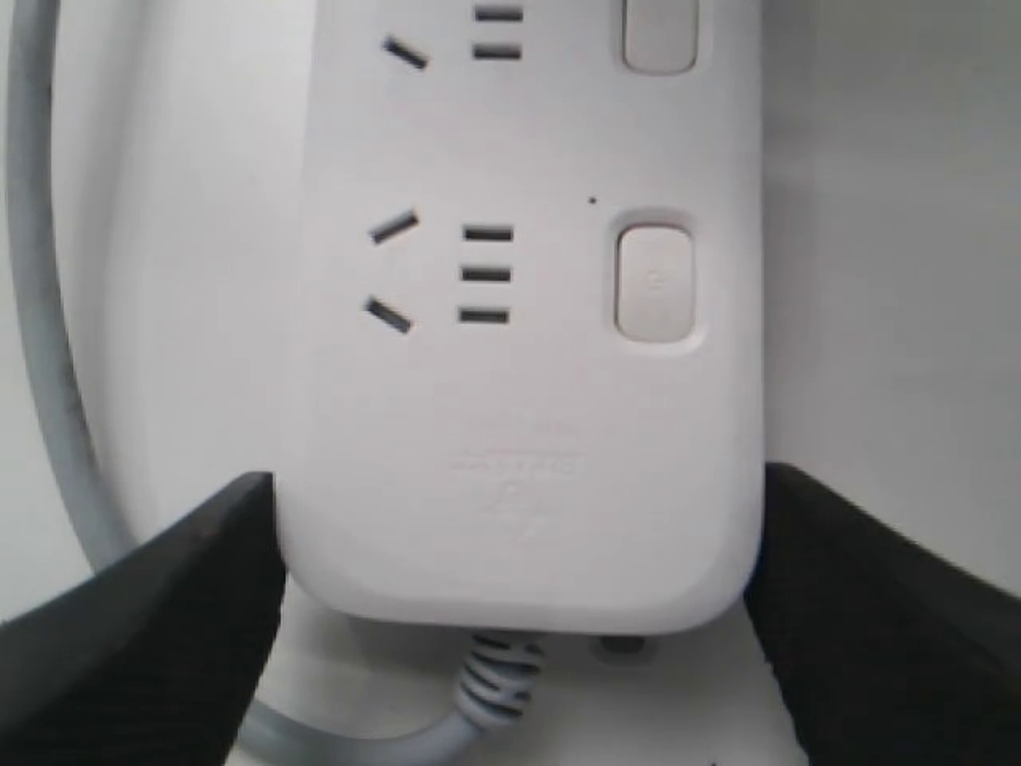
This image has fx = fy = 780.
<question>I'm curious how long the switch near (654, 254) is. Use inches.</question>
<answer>I'd guess 0.7 in.</answer>
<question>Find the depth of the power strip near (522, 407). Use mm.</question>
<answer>110 mm from the camera.</answer>
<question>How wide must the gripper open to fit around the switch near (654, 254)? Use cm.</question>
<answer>About 1.1 cm across.</answer>
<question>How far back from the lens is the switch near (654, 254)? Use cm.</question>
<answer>11.4 cm.</answer>
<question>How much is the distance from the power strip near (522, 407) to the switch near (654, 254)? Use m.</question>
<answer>Estimated: 0.029 m.</answer>
